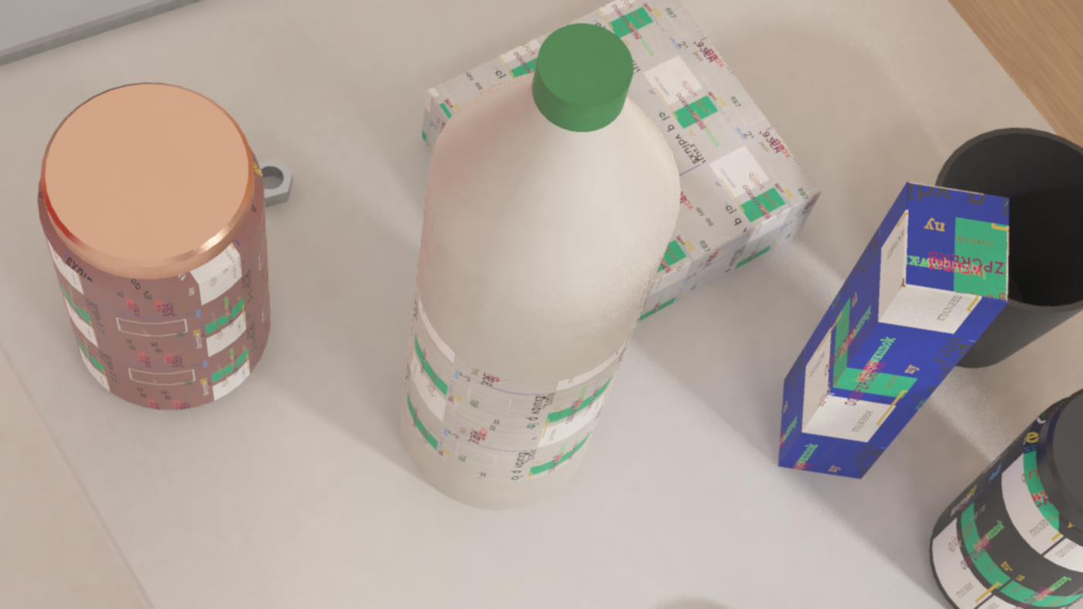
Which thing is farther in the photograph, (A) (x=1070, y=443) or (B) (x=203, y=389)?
(B) (x=203, y=389)

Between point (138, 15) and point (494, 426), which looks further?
point (138, 15)

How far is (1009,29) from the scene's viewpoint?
1.206m

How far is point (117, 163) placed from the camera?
718mm

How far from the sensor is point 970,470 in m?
0.870

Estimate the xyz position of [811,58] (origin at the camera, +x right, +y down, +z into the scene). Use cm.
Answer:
(13.9, -12.7, 95.4)

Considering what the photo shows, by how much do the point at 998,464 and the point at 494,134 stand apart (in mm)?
288

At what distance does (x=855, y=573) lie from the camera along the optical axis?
2.766 ft

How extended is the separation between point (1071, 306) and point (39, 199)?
0.434m

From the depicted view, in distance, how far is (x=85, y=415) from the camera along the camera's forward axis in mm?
833

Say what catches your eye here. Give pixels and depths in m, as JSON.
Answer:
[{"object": "bottle", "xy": [533, 271], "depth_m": 0.619}, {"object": "jar", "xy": [158, 243], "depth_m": 0.706}]

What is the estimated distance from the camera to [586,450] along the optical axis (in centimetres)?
85.3

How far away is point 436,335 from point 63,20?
31.5cm

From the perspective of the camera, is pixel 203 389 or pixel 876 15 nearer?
pixel 203 389

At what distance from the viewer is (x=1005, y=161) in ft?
2.794

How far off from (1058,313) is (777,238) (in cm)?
14.9

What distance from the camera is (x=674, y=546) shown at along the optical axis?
839mm

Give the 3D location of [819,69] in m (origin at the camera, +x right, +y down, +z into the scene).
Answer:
(0.143, -0.121, 0.952)
